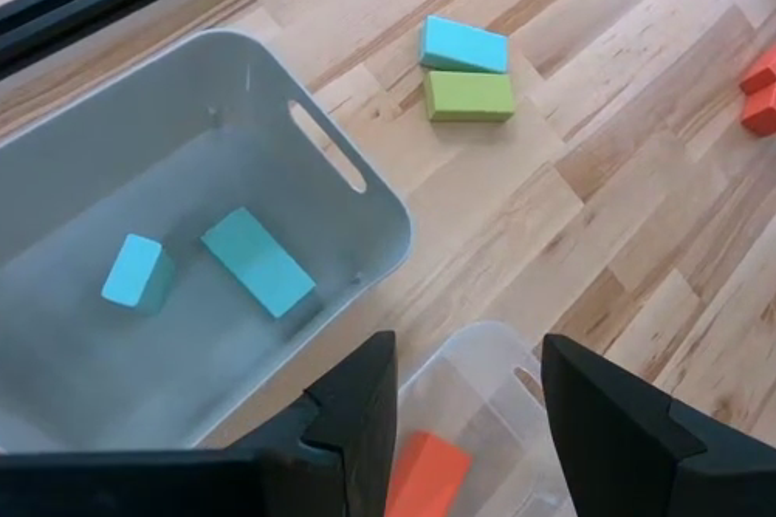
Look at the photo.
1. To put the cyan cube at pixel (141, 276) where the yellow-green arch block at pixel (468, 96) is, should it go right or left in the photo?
Right.
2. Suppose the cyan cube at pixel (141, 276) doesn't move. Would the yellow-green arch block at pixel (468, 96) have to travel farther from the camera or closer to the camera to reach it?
Closer.
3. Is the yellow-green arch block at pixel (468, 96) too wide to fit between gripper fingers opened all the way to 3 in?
Nope.
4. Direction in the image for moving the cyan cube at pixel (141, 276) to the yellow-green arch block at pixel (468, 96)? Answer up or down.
Up.
